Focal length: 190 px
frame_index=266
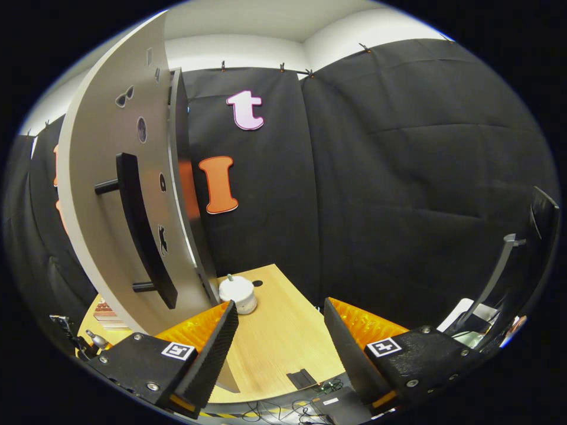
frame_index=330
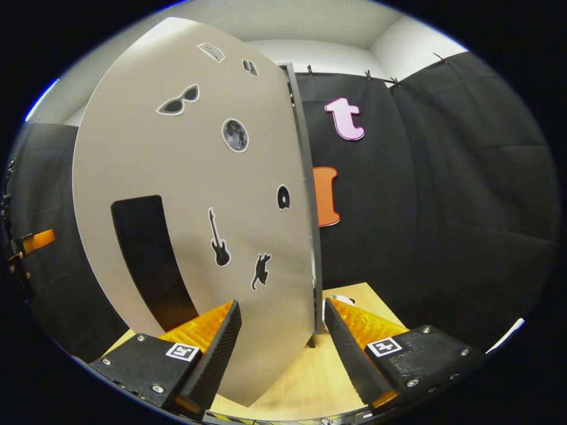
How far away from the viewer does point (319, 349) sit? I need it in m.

0.148 m

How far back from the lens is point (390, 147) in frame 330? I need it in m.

0.248 m

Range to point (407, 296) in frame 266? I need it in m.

0.221 m

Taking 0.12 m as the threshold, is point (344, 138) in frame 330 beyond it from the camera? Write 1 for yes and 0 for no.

1

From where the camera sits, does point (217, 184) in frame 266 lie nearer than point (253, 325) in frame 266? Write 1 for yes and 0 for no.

0

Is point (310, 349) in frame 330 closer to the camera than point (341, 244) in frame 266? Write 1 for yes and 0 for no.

1

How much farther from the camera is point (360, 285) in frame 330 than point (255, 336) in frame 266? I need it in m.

0.107 m

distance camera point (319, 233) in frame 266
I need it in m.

0.344 m

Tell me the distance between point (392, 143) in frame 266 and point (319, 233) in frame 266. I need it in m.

0.219 m

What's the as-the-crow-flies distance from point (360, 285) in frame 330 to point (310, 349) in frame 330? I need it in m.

0.151 m

